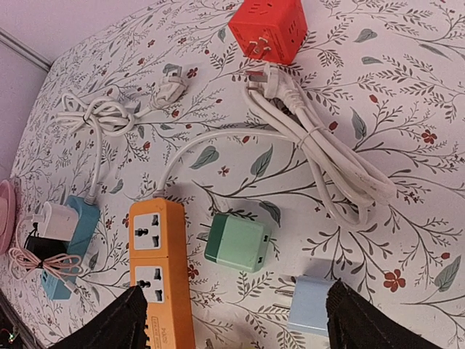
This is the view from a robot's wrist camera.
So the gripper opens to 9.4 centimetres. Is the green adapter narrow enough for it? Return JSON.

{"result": true}

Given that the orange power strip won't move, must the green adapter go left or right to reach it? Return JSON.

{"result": "left"}

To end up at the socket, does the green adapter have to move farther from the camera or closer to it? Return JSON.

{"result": "farther"}

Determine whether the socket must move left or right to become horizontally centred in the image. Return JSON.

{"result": "right"}

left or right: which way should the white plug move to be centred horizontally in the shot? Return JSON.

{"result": "right"}

